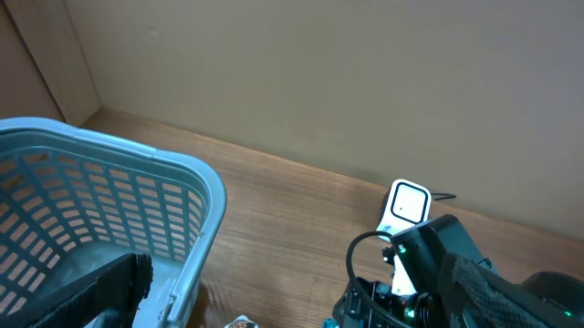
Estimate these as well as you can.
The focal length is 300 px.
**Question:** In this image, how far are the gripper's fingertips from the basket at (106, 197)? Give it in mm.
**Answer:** 423

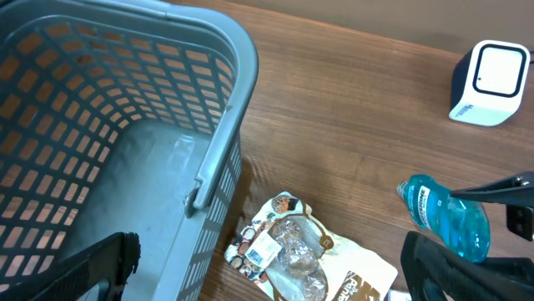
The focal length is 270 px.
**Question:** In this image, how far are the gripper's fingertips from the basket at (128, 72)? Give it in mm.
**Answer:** 361

